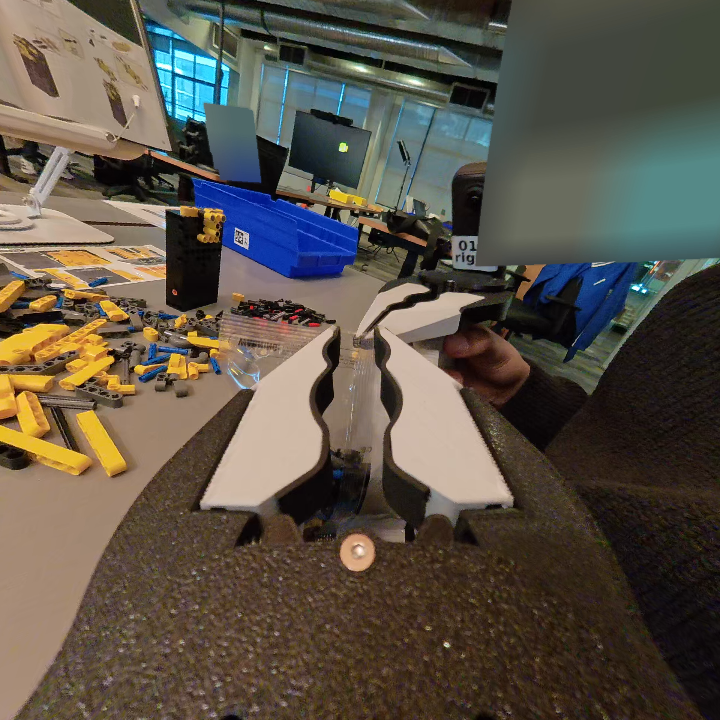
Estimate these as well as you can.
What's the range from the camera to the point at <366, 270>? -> Roughly 4.121 m.
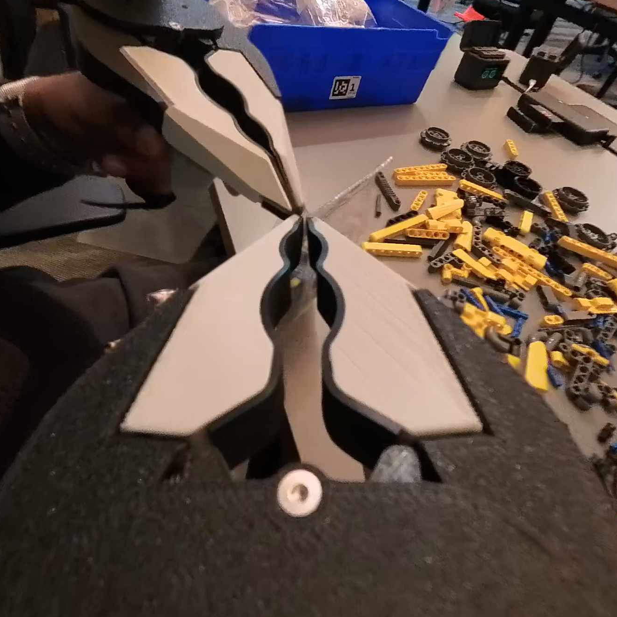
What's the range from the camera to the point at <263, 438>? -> Roughly 0.077 m.
